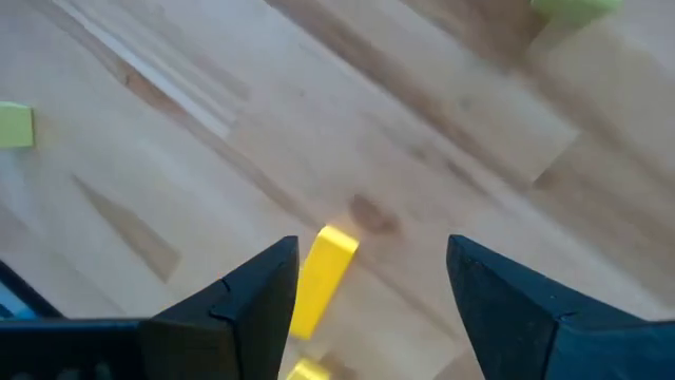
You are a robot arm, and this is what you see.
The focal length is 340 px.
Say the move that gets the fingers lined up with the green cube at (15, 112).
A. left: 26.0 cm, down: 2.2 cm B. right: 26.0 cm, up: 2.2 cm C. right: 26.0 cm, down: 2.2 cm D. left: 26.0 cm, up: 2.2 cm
D
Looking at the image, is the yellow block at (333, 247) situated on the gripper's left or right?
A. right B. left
B
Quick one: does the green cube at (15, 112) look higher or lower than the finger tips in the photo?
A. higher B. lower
A
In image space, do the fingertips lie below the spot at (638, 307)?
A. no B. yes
A
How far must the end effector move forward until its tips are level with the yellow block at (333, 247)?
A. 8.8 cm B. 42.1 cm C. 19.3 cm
A
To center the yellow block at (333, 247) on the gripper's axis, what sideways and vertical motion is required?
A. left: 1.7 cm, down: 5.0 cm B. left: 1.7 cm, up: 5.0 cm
A
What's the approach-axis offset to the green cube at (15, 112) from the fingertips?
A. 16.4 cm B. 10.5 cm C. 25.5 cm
A
